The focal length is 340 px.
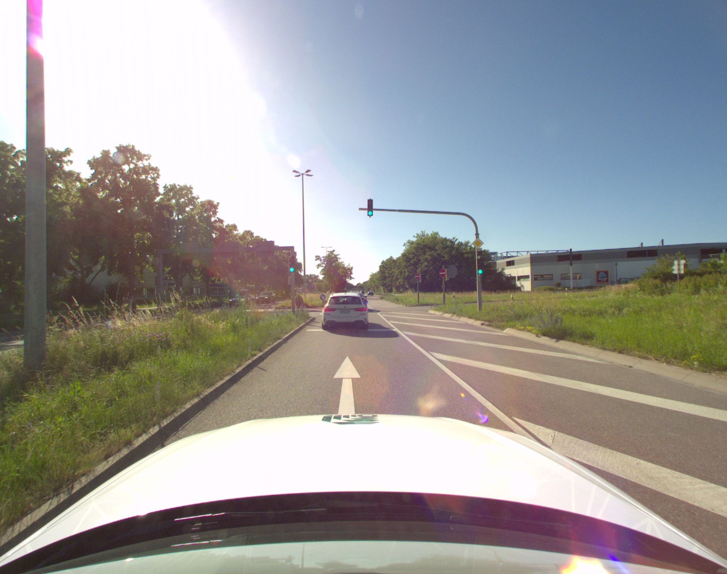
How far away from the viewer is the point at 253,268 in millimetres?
67216

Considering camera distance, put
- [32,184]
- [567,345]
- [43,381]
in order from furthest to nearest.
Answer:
[567,345] → [32,184] → [43,381]

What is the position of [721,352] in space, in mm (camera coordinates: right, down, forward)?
(6424, 1159, 6518)

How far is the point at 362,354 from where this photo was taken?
8.07 metres

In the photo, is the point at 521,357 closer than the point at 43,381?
No

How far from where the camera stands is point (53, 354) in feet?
15.9

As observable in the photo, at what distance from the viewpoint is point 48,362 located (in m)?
4.55

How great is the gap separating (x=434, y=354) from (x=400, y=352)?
2.65 feet

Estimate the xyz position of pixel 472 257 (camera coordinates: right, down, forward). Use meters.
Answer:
(23.13, -6.33, 74.66)

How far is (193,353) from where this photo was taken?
22.1 ft

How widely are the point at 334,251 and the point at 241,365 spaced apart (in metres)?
70.2

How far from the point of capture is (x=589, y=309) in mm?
15961

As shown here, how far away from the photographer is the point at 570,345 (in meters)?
9.12

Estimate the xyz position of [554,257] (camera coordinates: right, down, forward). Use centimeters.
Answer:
(3782, -599, 7034)

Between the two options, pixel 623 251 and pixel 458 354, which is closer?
pixel 458 354

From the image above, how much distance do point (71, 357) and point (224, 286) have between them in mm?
72173

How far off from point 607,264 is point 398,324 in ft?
222

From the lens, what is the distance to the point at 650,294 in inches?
733

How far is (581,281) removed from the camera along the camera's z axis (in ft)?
224

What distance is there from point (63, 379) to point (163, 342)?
227 cm

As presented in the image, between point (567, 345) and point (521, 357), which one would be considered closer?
point (521, 357)

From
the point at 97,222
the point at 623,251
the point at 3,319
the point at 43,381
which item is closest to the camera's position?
the point at 43,381

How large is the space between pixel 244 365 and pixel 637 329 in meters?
9.57
